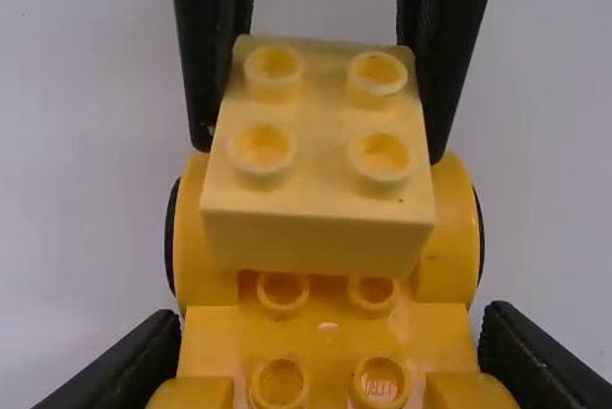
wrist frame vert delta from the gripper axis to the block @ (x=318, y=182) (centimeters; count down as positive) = -3.9
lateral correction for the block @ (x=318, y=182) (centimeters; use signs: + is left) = 0.2
